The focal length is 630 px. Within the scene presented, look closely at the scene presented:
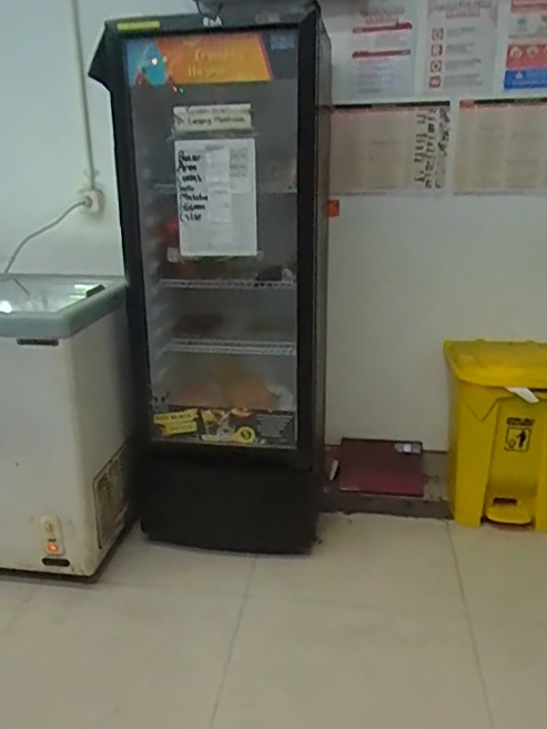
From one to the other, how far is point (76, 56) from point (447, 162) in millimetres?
1280

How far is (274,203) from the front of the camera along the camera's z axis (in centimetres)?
171.6

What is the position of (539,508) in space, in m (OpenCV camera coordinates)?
(0.872, 0.472, 2.091)

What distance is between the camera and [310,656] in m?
1.60

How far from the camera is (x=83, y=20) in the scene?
1.89m

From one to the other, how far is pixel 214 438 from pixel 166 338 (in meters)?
0.37

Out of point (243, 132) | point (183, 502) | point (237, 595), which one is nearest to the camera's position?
point (243, 132)

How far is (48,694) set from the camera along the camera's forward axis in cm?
145.4

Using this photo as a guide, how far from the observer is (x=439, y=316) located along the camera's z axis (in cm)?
233.9

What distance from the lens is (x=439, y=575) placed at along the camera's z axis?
1.88 meters

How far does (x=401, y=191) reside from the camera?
6.888 ft

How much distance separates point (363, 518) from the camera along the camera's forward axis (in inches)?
87.49

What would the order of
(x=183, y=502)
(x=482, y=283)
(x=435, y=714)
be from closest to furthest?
(x=435, y=714) → (x=183, y=502) → (x=482, y=283)

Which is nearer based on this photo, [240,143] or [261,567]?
[240,143]

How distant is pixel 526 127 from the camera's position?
200.0cm

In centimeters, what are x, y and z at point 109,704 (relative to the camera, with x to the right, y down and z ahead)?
(-38.0, 78.4, 145.1)

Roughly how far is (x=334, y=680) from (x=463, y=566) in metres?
0.60

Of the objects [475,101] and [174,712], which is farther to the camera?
[475,101]

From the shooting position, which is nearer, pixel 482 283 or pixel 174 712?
pixel 174 712

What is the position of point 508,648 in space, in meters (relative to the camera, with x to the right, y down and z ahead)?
(0.605, 0.731, 1.647)

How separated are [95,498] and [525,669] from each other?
3.985ft

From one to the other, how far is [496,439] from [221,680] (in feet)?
3.64

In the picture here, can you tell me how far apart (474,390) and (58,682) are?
140.3 cm
